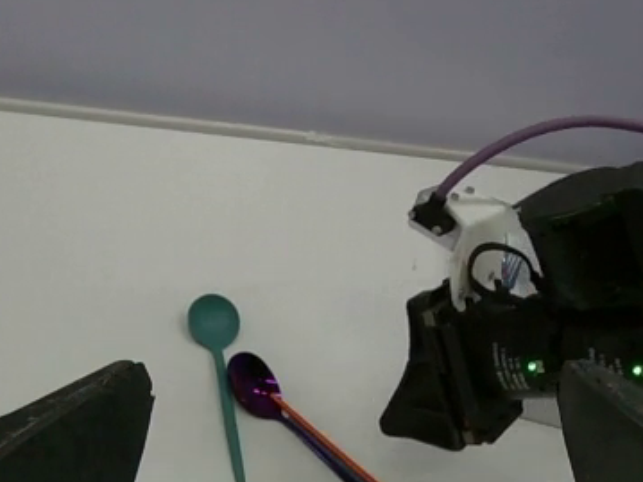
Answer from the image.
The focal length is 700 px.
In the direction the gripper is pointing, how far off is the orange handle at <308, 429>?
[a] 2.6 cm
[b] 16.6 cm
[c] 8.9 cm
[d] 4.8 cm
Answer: b
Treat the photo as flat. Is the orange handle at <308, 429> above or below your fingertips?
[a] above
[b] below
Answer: b
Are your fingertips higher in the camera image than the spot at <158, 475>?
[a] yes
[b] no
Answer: a
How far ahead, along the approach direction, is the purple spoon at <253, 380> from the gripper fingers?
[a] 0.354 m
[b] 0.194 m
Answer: b
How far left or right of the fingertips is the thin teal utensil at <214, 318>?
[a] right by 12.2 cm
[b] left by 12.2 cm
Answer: b
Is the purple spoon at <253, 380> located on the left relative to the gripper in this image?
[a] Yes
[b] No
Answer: a
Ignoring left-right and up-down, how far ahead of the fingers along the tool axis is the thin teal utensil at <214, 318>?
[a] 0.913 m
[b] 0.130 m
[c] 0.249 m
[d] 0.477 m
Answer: c
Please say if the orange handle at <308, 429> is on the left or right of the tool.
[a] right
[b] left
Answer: b
